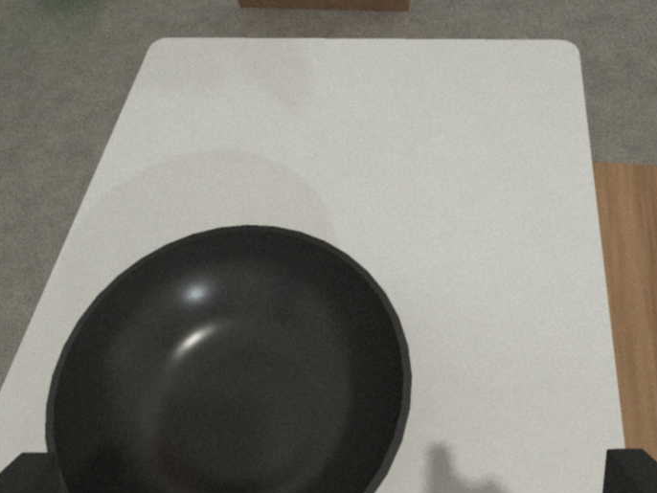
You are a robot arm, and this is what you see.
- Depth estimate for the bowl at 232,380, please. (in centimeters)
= 26.2
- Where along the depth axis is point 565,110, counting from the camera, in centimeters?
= 33.2
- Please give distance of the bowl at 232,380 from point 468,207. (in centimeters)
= 14.1
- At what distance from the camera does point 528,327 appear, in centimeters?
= 26.6
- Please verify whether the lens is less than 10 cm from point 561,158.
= no
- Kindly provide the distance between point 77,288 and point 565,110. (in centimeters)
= 27.0
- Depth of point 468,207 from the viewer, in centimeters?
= 30.4
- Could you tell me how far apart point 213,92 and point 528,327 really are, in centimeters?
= 22.5
